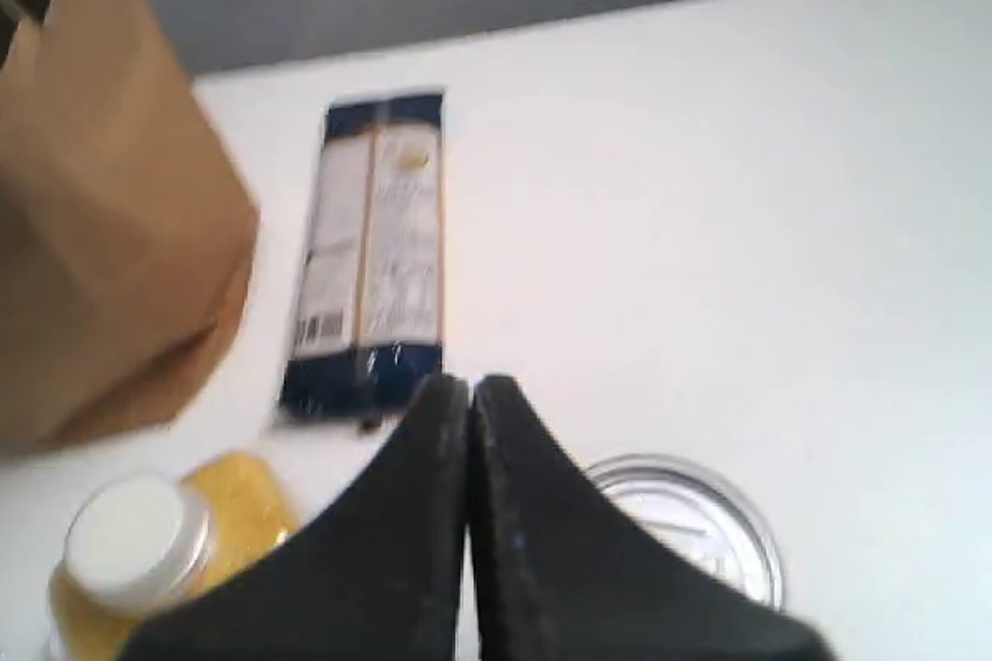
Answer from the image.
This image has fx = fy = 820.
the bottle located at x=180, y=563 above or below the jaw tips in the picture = below
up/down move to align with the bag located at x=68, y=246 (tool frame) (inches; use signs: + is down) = 2.1
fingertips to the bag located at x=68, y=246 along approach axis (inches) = 9.6
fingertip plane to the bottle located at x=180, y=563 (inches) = 3.8
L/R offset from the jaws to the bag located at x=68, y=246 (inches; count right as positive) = -6.8
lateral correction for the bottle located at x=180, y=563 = left
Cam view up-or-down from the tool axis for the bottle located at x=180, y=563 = down
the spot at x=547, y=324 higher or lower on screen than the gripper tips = higher
